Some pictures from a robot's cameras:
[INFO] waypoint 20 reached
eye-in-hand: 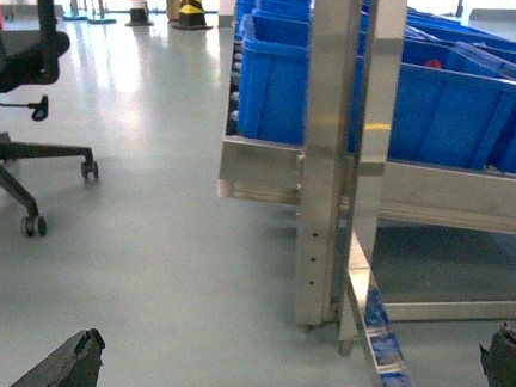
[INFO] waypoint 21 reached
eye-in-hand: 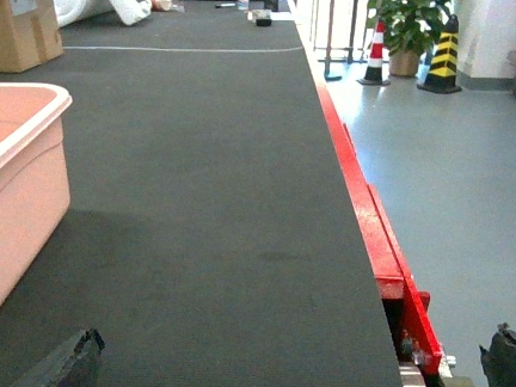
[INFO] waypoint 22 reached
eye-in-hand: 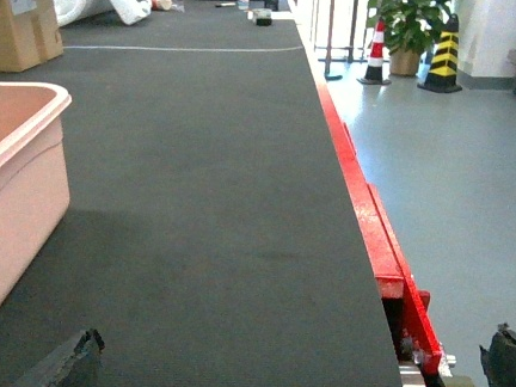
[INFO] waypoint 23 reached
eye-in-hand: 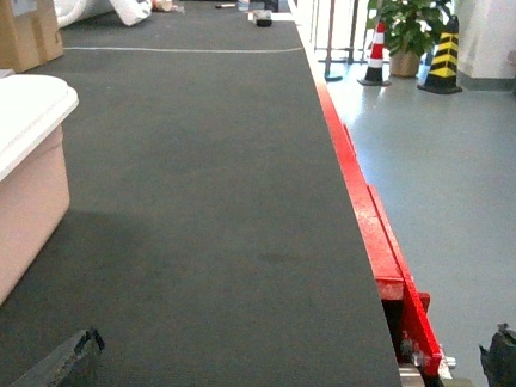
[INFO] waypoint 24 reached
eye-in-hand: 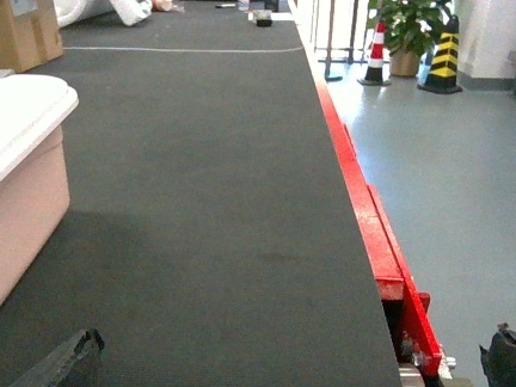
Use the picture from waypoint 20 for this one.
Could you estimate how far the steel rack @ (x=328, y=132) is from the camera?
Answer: 728 millimeters.
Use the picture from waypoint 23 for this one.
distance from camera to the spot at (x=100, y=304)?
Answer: 437 millimeters.
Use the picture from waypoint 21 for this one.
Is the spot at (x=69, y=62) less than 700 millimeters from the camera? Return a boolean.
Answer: False
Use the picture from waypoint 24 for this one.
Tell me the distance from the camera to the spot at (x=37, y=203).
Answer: 483 millimeters.
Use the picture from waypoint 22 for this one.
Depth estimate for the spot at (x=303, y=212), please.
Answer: 608 millimeters.
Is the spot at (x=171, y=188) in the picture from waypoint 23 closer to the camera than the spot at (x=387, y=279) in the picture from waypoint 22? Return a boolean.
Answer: False
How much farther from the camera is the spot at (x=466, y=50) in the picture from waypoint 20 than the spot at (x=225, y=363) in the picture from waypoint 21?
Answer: 665 millimeters.
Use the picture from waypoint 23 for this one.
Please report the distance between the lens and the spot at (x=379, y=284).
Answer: 491 millimeters.
